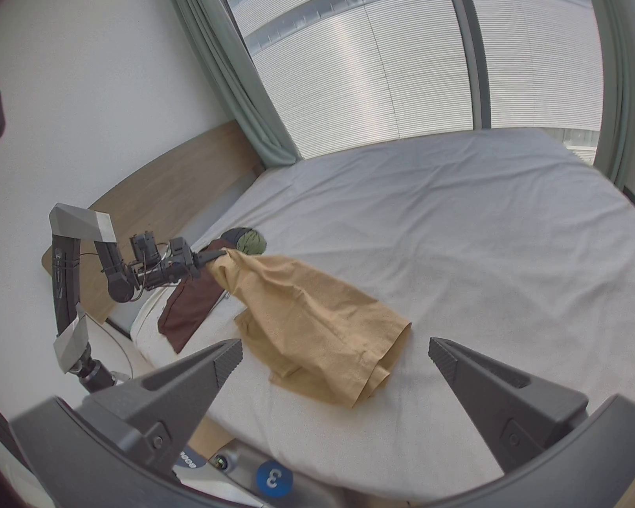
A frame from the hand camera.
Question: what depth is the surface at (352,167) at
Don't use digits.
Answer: Ninety-seven centimetres.

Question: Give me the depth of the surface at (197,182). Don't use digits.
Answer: One hundred nine centimetres.

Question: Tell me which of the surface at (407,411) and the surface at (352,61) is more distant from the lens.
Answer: The surface at (352,61).

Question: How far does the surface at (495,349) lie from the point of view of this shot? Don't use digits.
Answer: Twenty-four centimetres.

